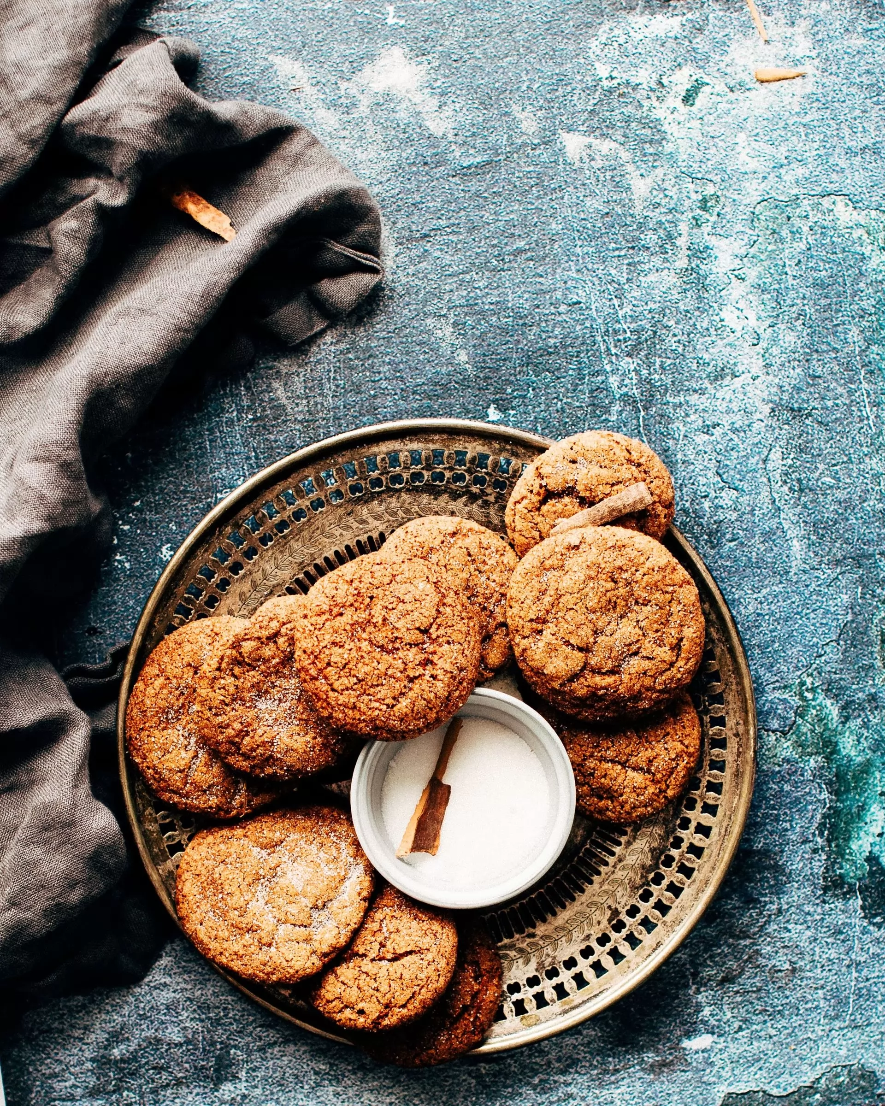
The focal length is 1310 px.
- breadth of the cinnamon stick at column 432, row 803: 1.1 centimeters
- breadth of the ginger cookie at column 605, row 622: 7.7 centimeters
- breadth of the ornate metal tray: 25.6 centimeters
